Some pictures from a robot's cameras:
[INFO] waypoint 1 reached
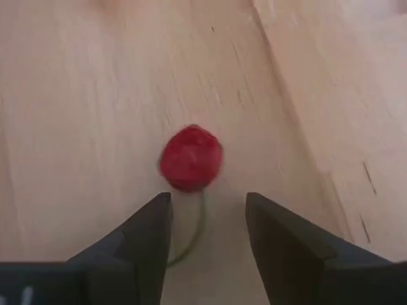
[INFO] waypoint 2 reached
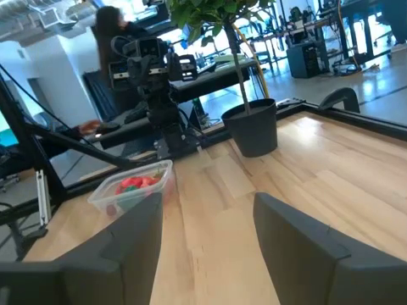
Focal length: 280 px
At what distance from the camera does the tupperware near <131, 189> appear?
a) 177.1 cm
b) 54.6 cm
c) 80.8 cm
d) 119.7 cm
b) 54.6 cm
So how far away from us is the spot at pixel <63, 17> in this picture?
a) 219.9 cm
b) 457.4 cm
b) 457.4 cm
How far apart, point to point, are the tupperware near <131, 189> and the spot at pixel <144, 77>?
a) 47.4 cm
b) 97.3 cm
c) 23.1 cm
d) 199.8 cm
c) 23.1 cm
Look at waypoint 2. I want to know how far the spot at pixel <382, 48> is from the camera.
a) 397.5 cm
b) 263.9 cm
a) 397.5 cm
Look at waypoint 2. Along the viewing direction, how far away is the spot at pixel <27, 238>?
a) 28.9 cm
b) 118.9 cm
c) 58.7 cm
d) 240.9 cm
c) 58.7 cm
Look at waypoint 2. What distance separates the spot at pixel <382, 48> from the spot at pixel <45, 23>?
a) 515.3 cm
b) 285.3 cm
a) 515.3 cm
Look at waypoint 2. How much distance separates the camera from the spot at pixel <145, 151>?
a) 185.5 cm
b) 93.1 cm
b) 93.1 cm
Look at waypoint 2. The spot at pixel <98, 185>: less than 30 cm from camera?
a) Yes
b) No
b) No
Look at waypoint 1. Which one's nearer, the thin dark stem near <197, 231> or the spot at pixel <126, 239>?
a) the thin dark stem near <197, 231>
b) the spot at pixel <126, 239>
b) the spot at pixel <126, 239>
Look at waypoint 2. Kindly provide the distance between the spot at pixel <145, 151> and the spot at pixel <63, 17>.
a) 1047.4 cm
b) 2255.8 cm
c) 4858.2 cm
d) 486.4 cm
d) 486.4 cm
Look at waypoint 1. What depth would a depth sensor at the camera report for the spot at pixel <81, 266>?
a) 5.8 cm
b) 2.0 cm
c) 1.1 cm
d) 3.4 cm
d) 3.4 cm
